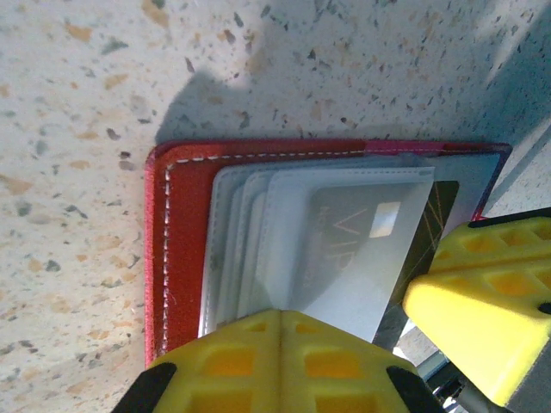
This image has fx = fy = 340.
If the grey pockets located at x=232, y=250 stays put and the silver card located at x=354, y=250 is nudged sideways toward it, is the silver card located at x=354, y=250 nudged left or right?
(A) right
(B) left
(B) left
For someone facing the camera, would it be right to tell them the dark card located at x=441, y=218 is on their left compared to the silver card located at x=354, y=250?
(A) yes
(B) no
(A) yes
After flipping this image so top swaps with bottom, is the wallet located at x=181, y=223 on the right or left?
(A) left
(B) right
(A) left
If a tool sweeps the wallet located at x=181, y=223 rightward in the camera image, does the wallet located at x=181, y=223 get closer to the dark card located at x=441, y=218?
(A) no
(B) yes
(B) yes
